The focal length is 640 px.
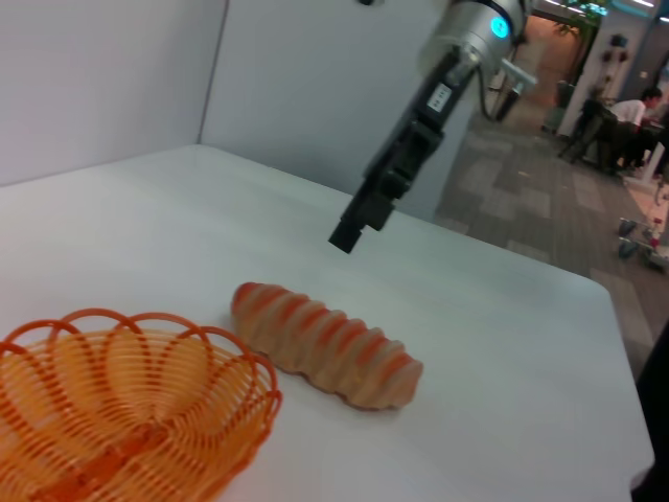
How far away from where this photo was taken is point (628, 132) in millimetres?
5059

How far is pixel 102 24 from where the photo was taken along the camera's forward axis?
622mm

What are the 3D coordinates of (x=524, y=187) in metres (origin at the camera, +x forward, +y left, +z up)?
(4.092, -1.255, 0.427)

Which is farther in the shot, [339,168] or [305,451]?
[339,168]

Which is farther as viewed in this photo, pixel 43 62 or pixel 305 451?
pixel 43 62

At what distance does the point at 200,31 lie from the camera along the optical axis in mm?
794

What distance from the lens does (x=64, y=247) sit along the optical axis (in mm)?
504

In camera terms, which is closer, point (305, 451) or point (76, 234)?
point (305, 451)

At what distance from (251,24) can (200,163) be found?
19.9 centimetres

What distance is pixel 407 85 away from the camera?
2.781 ft

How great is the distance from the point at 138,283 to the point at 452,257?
0.378 meters

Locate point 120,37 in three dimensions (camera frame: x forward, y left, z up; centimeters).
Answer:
(65.4, 21.0, 22.1)

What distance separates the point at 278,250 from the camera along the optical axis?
2.018ft

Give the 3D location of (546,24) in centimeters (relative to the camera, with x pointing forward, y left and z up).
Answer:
(524.7, -178.0, 187.7)

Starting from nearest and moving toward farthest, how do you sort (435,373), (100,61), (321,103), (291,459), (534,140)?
1. (291,459)
2. (435,373)
3. (100,61)
4. (321,103)
5. (534,140)

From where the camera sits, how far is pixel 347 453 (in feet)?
1.195

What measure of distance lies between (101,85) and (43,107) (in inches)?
3.24

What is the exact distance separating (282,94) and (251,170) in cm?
11.8

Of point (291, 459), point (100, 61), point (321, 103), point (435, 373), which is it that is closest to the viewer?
point (291, 459)

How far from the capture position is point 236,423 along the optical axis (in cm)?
33.2

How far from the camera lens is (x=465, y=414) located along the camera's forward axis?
43.3 centimetres

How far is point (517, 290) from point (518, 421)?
0.872ft

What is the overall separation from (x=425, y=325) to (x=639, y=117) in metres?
5.163
